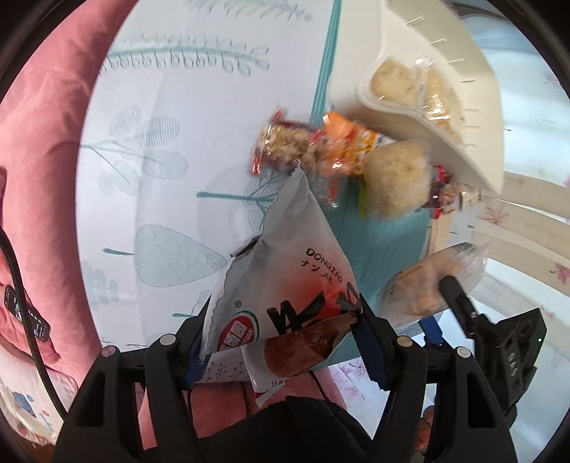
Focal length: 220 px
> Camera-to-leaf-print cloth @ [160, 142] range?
0.142 m
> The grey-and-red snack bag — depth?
0.084 m
